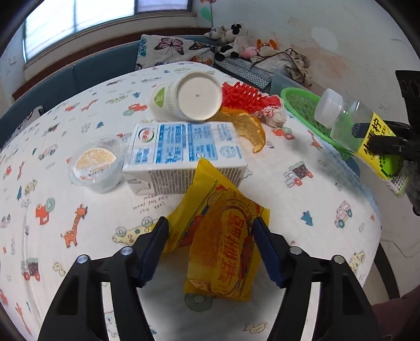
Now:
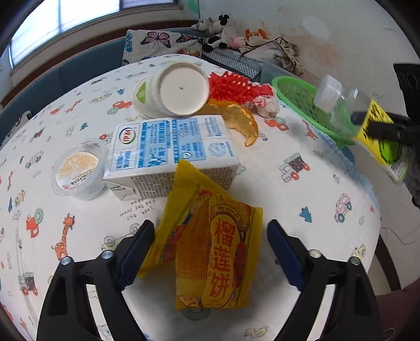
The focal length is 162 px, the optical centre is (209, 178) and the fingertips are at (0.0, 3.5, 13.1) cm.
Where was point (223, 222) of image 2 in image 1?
[234, 216]
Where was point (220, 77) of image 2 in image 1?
[232, 87]
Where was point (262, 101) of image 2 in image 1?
[271, 111]
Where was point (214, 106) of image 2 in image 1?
[226, 114]
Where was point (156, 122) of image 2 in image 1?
[173, 125]
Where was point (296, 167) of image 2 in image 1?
[299, 174]
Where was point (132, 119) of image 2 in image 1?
[148, 121]
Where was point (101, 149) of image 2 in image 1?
[119, 146]
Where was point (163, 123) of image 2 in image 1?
[179, 127]
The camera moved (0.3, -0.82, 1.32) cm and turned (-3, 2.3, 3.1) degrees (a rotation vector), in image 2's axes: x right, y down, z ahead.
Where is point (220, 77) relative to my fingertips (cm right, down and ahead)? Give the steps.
In image 1: (232, 87)
Lens distortion: too large to triangulate
Depth ≈ 19.7 cm
Right of the camera ≈ 1.6 cm
Down from the camera ≈ -14.4 cm
From the fingertips = (right, down, depth) - fingertips = (1.6, -14.4, 19.7) - (0.0, 3.5, 13.1) = (1.6, -17.9, 6.6) cm
Would the fingertips close on that exact spot? no
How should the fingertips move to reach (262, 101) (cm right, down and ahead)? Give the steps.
In image 1: (271, 111)
Lens distortion: too large to triangulate
Depth ≈ 20.0 cm
Right of the camera ≈ 7.5 cm
Down from the camera ≈ -10.8 cm
From the fingertips = (right, down, depth) - fingertips = (7.5, -10.8, 20.0) - (0.0, 3.5, 13.1) = (7.5, -14.3, 6.9) cm
Would the fingertips close on that exact spot? no
